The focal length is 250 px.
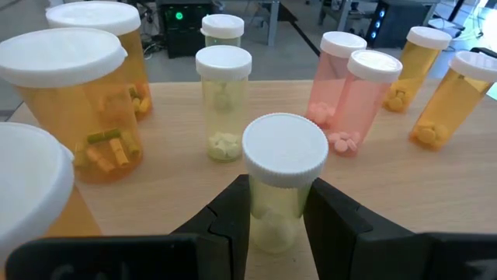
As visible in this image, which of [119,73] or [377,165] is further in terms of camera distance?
[377,165]

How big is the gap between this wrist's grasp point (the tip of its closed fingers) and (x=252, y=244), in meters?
0.03

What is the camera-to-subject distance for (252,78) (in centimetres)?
220.3

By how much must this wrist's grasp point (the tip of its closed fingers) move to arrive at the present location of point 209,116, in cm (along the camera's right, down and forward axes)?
(-3.2, -3.3, 2.6)

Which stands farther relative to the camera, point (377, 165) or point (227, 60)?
point (377, 165)

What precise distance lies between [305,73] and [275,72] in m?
0.28

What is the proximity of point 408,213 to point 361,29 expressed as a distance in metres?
3.55

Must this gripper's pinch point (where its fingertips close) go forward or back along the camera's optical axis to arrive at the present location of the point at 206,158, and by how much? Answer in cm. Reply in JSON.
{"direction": "forward", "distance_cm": 4.4}

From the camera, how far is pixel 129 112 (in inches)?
5.02

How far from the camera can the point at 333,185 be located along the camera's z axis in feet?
0.48

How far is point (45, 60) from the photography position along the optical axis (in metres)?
0.09

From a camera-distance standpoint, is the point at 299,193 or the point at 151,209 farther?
the point at 151,209

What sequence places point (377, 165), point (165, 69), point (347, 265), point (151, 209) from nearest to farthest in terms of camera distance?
point (347, 265) → point (151, 209) → point (377, 165) → point (165, 69)

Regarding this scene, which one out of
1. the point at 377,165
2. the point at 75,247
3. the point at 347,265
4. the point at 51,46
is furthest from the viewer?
the point at 377,165

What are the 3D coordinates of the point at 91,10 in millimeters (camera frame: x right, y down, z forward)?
(-88, -72, 137)

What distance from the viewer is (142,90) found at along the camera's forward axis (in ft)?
0.56

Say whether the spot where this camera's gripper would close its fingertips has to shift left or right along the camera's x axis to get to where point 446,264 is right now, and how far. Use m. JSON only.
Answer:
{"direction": "right", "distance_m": 0.018}

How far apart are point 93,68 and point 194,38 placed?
8.299 ft

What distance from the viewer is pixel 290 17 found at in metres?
3.58

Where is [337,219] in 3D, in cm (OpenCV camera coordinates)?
(2.3, 2.1, 6.8)

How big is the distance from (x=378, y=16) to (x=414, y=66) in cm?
330.7

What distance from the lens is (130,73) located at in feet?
0.50

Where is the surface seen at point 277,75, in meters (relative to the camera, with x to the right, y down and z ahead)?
(0.240, -0.611, 2.282)

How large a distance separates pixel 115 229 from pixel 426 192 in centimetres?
16.9

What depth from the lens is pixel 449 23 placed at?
343.4 centimetres

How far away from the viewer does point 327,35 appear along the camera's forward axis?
0.15m

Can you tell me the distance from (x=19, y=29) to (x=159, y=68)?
158.2 centimetres
